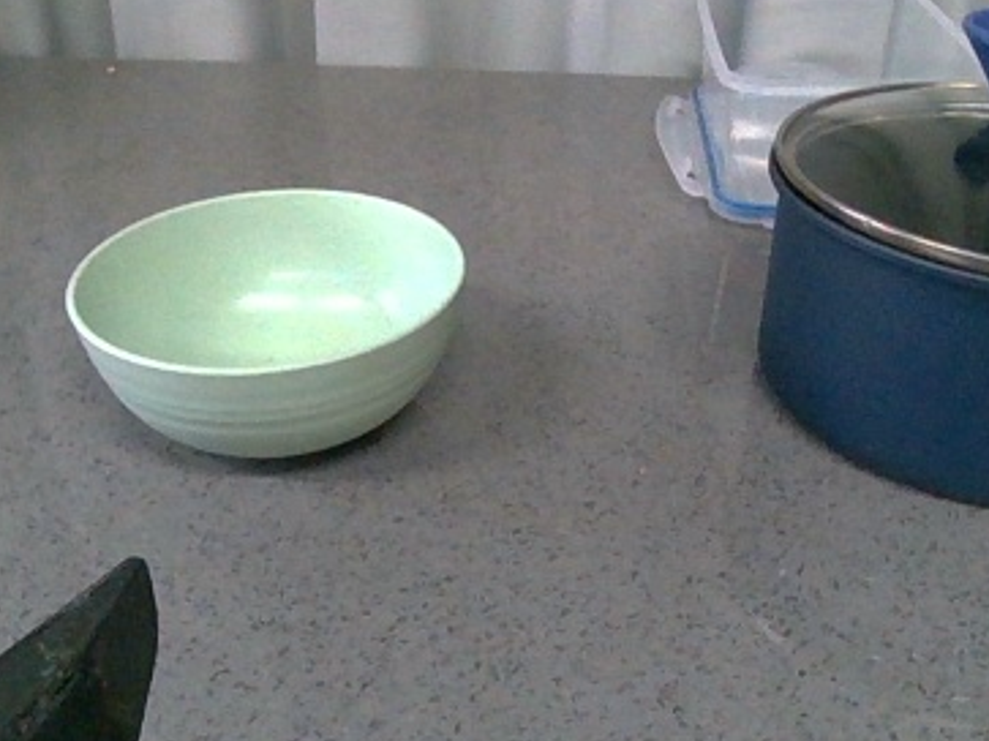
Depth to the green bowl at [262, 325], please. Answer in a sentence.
The depth at the green bowl at [262, 325] is 43.0cm.

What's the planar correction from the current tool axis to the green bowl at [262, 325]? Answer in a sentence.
The in-plane displacement from the gripper axis to the green bowl at [262, 325] amounts to 10.0cm to the left and 13.9cm down.

